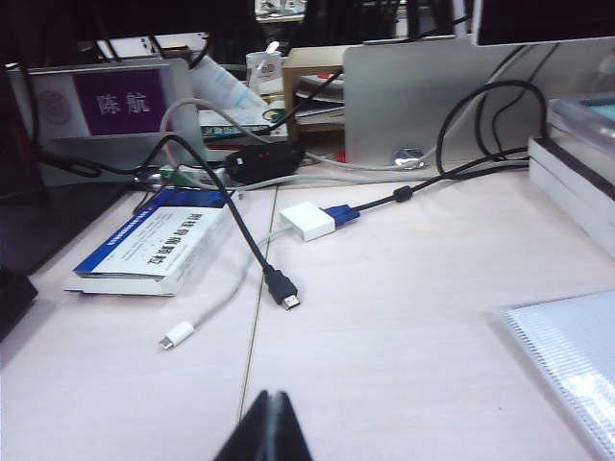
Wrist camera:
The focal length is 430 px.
In this photo, does pixel (23, 340) lie less than 190 mm from the point the shot was taken from? True or false?
false

In this photo, does pixel (223, 362) lie less than 100 mm from the point the shot was taken from? True or false?
false

In this photo, does pixel (105, 331) lie less than 700 mm from the point the shot was taken from? True or false?
true

In this photo, does pixel (578, 396) lie less than 500 mm from the point the shot was taken from? True or false?
true

In this photo, does pixel (5, 257) lie less than 800 mm from the point the shot was taken from? True or false?
true

In this photo, does pixel (280, 314) lie less than 200 mm from the point the shot was taken from? True or false?
false

